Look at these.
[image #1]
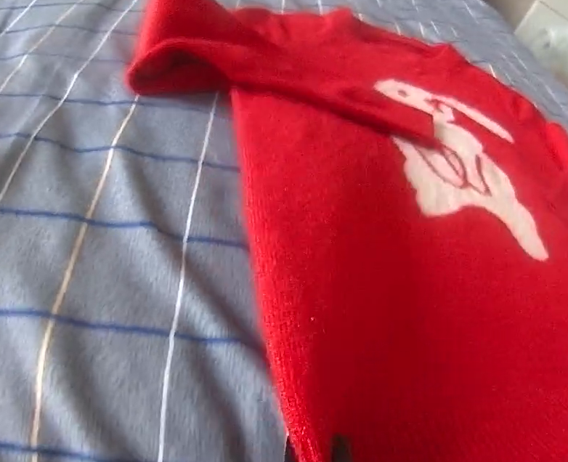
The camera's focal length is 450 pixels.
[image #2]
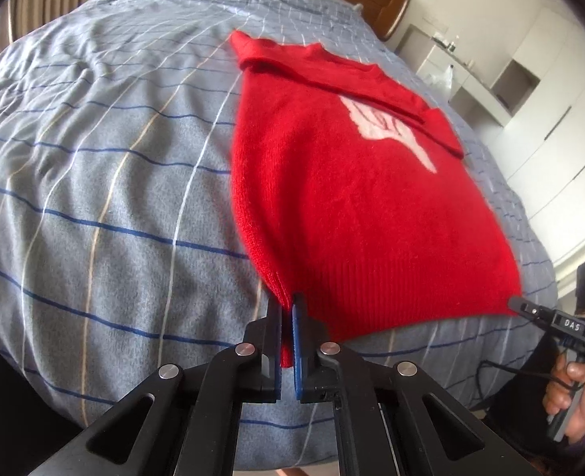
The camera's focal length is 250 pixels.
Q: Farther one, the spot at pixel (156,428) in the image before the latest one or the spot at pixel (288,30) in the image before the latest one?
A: the spot at pixel (288,30) in the image before the latest one
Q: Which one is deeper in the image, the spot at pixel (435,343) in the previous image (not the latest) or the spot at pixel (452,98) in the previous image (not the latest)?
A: the spot at pixel (452,98) in the previous image (not the latest)
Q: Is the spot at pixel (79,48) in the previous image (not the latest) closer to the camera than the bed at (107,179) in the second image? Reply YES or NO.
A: NO
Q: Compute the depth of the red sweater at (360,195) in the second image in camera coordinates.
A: 0.177 m
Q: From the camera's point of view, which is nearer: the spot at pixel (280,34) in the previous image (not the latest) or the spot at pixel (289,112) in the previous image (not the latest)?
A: the spot at pixel (289,112) in the previous image (not the latest)
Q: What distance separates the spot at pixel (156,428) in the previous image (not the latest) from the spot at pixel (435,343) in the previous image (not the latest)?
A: 0.121 m
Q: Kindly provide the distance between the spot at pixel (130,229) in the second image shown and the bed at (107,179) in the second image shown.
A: 0.040 m
